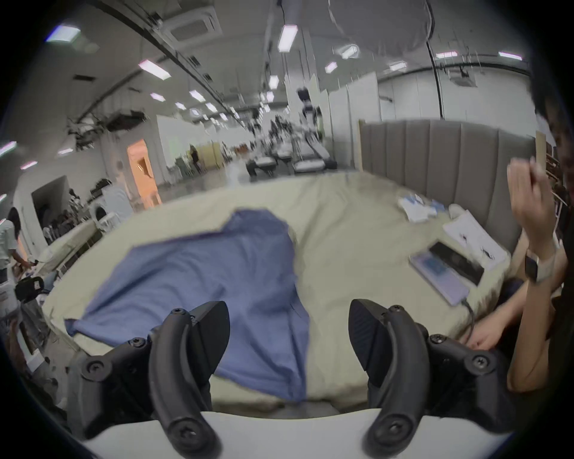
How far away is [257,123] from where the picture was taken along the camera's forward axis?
11.130ft

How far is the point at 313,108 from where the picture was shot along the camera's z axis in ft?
6.823

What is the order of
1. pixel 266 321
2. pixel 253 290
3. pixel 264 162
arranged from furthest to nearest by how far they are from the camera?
pixel 264 162
pixel 253 290
pixel 266 321

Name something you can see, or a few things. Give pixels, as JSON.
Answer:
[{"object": "phone", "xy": [437, 276]}, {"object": "padded headboard", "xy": [441, 161]}]

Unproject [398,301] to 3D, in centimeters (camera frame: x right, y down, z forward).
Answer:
(19.3, 12.4, 23.5)

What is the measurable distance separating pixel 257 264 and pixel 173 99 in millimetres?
9835

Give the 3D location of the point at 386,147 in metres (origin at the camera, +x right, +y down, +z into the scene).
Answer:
(0.565, -0.466, 0.785)

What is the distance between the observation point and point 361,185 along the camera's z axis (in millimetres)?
807

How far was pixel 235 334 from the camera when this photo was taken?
0.225m

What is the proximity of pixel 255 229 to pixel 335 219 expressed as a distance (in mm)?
246

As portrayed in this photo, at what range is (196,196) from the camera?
3.491ft

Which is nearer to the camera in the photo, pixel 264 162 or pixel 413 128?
pixel 413 128

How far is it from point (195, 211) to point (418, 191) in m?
1.101

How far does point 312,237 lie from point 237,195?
61.8 centimetres

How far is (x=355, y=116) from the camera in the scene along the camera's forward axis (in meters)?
2.641

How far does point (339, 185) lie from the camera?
82.6cm

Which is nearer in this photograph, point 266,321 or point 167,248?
point 266,321

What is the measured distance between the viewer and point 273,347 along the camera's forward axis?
20.4cm
